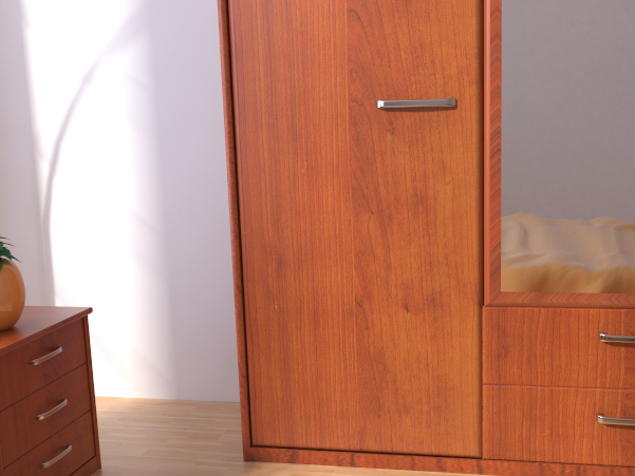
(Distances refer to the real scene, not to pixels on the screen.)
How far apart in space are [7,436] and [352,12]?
122 centimetres

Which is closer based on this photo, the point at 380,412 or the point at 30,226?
the point at 380,412

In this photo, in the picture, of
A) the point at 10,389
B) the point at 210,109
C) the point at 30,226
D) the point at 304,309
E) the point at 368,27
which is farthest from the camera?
the point at 30,226

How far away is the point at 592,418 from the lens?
7.19 feet

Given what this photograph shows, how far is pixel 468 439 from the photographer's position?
2.27 meters

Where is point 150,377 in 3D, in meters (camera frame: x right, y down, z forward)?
(-0.53, 0.44, 2.97)

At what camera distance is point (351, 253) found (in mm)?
2269

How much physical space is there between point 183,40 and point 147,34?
11cm

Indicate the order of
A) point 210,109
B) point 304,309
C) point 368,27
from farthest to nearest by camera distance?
point 210,109 > point 304,309 > point 368,27

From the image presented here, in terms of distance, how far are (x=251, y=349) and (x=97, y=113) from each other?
969mm

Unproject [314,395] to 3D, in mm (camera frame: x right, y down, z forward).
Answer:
(-8, 398, 2350)

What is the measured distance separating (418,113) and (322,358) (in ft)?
2.12

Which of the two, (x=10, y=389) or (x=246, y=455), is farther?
(x=246, y=455)

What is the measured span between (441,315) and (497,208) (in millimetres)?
289

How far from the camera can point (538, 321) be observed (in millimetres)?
2188

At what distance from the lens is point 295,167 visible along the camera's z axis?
7.45ft

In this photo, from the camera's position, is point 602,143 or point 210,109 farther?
point 210,109

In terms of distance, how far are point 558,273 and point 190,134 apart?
1.21 meters

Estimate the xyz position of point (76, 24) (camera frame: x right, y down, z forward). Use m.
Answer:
(-0.72, -0.63, 2.85)

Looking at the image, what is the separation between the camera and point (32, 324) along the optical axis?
2.20 meters

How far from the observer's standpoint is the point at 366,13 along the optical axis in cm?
218

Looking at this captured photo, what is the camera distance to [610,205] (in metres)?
2.10

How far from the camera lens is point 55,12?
9.40 feet
